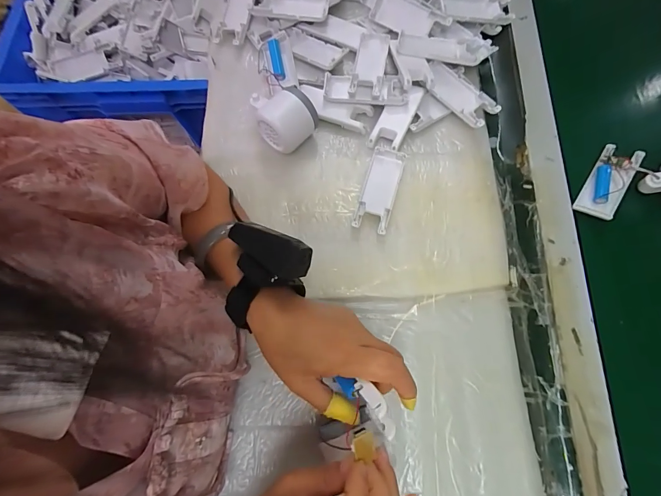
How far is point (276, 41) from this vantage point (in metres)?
0.429

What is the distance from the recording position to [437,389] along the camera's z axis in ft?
1.124

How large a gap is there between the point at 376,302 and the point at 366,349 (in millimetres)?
118

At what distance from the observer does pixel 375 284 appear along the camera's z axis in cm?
36.8

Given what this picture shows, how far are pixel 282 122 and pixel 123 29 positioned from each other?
449 millimetres

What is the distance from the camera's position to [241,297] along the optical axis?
0.285 meters

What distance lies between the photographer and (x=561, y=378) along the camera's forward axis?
1.132 feet

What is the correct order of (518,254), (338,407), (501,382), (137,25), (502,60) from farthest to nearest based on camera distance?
(137,25) → (502,60) → (518,254) → (501,382) → (338,407)

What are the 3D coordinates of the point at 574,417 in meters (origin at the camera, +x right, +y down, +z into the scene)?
(0.240, 0.166, 0.333)

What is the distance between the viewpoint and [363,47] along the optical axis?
449 mm

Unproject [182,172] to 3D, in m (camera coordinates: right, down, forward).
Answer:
(-0.129, -0.065, 0.295)

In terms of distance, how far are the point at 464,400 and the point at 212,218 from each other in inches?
11.98

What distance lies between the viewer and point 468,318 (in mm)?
358

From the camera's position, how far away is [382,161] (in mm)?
401

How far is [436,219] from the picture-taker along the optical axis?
38.5 cm

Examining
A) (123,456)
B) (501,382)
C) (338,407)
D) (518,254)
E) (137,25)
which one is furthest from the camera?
(137,25)

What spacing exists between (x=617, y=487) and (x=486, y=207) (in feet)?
0.964

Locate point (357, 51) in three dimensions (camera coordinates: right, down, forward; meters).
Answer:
(0.037, -0.263, 0.453)

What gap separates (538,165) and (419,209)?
16.8cm

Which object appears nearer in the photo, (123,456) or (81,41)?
(123,456)

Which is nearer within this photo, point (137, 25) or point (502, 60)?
point (502, 60)

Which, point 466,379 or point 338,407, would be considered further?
point 466,379

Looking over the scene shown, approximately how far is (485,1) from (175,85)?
0.462 metres
